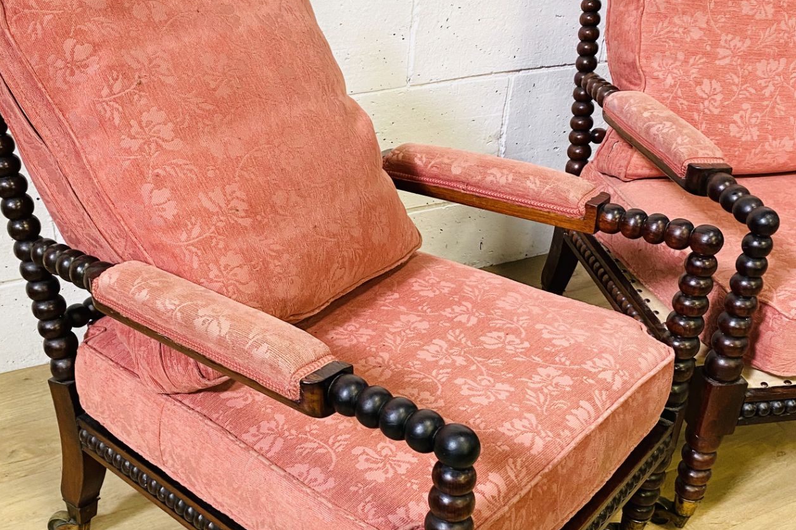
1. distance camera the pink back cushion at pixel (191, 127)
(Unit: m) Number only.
1.73
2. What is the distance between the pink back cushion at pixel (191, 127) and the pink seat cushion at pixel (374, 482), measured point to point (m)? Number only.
0.55
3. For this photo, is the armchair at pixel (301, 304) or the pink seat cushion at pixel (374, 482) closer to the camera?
pink seat cushion
